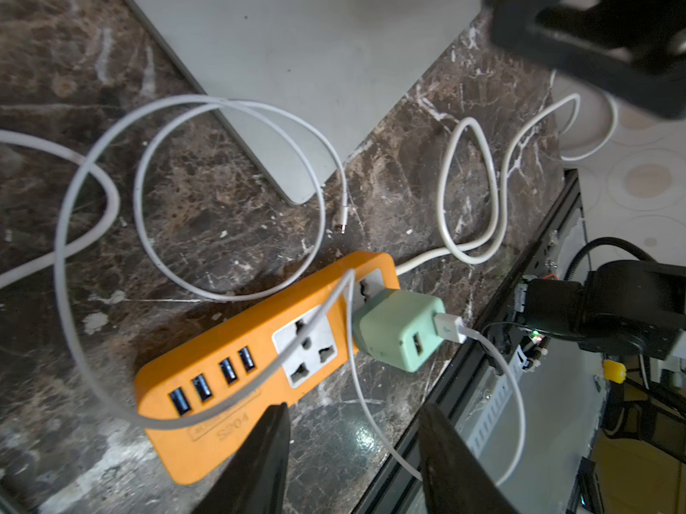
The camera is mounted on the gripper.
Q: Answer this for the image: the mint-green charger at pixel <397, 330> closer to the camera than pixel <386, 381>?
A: Yes.
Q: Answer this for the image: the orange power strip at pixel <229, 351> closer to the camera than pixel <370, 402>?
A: Yes.
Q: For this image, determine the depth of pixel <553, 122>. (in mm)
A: 458 millimetres.
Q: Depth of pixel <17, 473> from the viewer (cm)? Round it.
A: 12 centimetres.
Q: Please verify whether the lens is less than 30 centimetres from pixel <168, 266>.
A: Yes.
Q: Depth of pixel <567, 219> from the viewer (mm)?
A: 494 millimetres.
